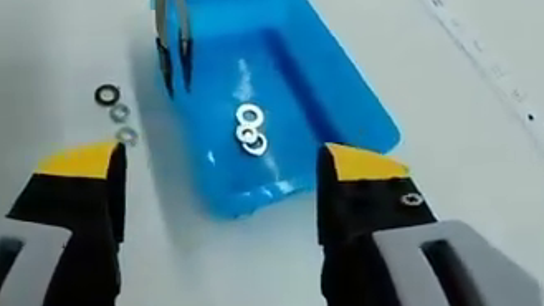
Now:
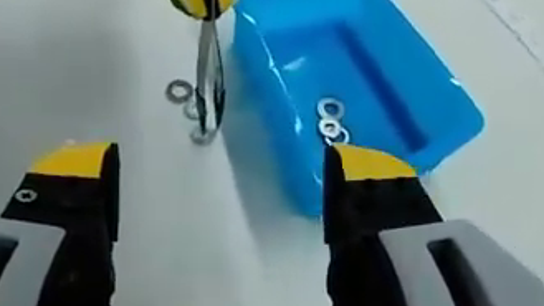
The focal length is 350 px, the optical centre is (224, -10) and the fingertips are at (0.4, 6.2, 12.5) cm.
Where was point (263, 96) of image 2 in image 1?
[185, 102]
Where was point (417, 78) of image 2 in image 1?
[337, 88]
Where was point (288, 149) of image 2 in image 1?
[206, 155]
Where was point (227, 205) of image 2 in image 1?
[147, 210]
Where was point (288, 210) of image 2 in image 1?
[205, 217]
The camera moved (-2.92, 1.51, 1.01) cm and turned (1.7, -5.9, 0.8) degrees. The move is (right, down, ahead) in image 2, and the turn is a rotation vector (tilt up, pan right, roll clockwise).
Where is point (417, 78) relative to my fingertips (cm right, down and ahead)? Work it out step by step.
In image 1: (337, 88)
Lens distortion: too large to triangulate
Depth ≈ 21.6 cm
Right of the camera ≈ 13.7 cm
Down from the camera ≈ 6.2 cm
From the fingertips = (right, down, depth) − fingertips = (13.7, 6.2, 21.6) − (0.4, 6.2, 12.5) = (13.3, 0.0, 9.1) cm
Between the fingers? no
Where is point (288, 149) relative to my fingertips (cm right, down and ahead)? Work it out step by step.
In image 1: (206, 155)
Lens distortion: too large to triangulate
Depth ≈ 17.6 cm
Right of the camera ≈ 3.5 cm
Down from the camera ≈ 8.7 cm
From the fingertips = (right, down, depth) − fingertips = (3.5, 8.7, 17.6) − (0.4, 6.2, 12.5) = (3.1, 2.5, 5.1) cm
Between the fingers? no
